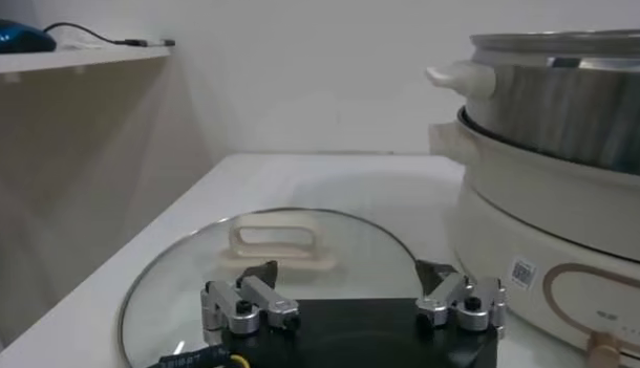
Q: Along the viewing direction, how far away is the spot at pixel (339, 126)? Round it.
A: 67 cm
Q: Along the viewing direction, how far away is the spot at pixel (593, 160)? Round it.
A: 20 cm
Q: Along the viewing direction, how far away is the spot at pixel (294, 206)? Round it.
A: 49 cm
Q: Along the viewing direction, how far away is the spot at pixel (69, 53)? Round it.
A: 44 cm
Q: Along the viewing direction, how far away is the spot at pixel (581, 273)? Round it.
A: 22 cm
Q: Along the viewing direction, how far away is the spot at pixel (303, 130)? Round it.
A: 68 cm
